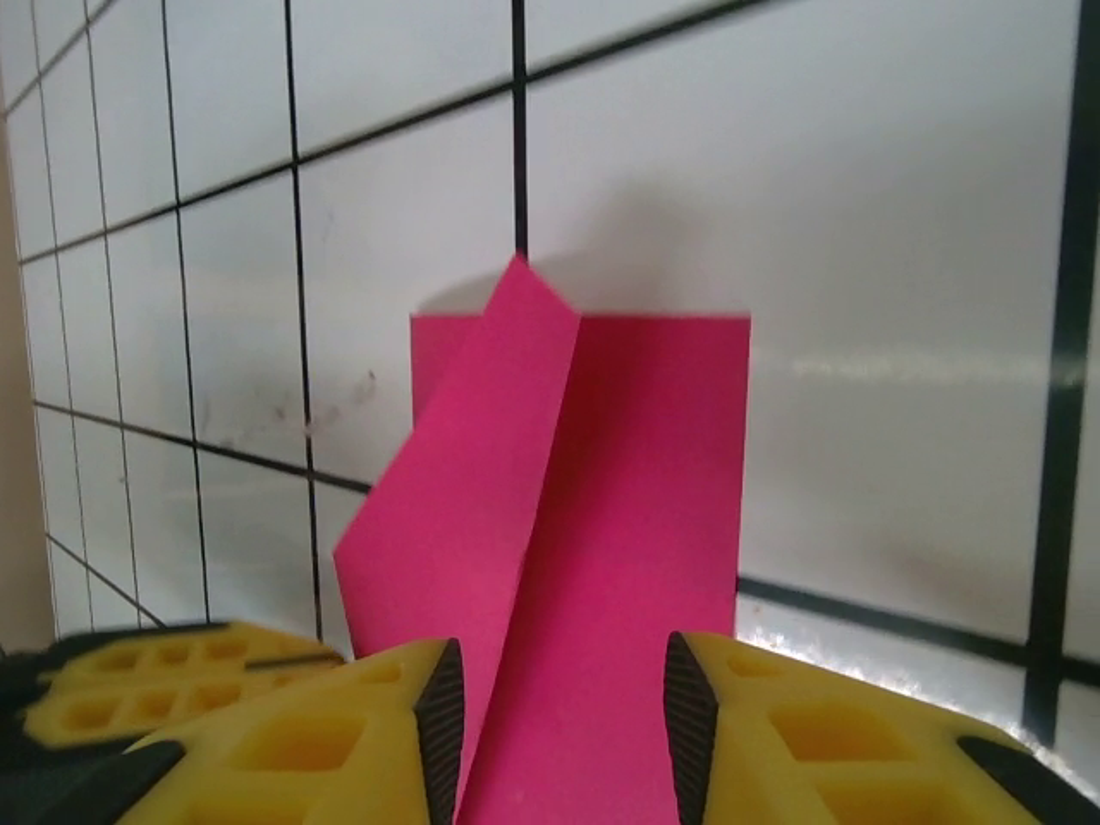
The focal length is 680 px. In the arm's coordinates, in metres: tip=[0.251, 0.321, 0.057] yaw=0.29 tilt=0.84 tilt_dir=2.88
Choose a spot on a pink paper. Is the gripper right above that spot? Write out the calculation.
Pink paper: pixel (433, 549)
Spot straight below the gripper: (727, 592)
Gap right in the image ≈ -0.057 m
Gap up in the image ≈ 0.004 m
Image right, in the arm's axes = (cos(yaw), sin(yaw)) = (cos(0.29), sin(0.29)) = (0.958, 0.286)
Image up, in the arm's axes = (-sin(yaw), cos(yaw)) = (-0.286, 0.958)
Move = gap right × image right + gap up × image up = -0.057 × (0.958, 0.286) + 0.004 × (-0.286, 0.958) = (-0.056, -0.012) m
Target = tip + move = (0.251, 0.321) + (-0.056, -0.012) = (0.195, 0.309) m
Length of the move = √((-0.056)² + (-0.012)²) = 0.057 m
Lined up (within 0.02 m)? 0.057 ≥ 0.02, so no
